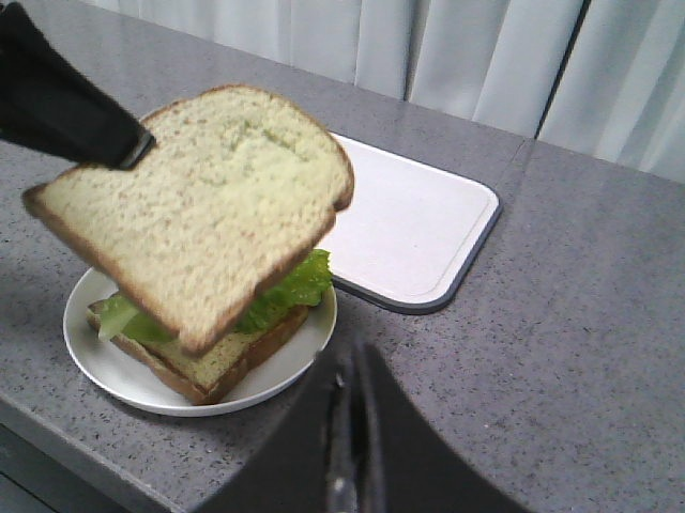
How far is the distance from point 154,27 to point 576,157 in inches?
28.54

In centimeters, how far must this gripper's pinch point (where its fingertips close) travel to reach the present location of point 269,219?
15.3

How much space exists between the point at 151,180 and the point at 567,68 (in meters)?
0.595

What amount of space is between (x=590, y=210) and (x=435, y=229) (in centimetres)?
20.5

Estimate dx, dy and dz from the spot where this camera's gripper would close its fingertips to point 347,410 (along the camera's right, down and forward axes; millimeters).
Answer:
(-2, -3, -26)

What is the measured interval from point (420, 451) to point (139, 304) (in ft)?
0.607

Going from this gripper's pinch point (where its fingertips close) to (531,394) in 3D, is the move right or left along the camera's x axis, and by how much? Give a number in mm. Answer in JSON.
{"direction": "right", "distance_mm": 131}

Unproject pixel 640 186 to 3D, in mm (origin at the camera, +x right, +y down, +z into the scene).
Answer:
(371, -71, 655)

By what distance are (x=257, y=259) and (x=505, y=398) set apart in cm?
21.7

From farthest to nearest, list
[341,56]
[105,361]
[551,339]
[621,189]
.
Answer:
1. [341,56]
2. [621,189]
3. [551,339]
4. [105,361]

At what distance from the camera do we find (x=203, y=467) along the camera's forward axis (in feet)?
0.983

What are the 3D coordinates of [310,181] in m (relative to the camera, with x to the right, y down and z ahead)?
(-0.015, -0.033, 0.275)

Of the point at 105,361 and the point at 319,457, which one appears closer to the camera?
the point at 319,457

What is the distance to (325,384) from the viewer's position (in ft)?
0.311

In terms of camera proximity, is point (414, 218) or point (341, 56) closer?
point (414, 218)

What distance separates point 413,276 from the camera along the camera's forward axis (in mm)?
448

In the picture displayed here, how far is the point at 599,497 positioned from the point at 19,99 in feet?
1.220

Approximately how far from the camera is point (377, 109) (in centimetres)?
75.6

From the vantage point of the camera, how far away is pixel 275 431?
0.266 ft

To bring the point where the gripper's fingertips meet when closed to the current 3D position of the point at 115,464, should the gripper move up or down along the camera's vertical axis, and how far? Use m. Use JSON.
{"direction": "down", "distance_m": 0.091}

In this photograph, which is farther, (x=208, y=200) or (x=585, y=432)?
(x=585, y=432)

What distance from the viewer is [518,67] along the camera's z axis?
0.700 meters

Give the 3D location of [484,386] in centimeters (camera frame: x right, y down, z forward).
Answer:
(10.2, 10.0, 37.1)

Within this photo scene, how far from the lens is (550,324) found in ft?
1.415

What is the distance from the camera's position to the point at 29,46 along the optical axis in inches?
9.00

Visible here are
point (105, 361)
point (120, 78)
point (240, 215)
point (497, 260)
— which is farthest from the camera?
point (120, 78)

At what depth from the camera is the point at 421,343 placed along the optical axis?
396 millimetres
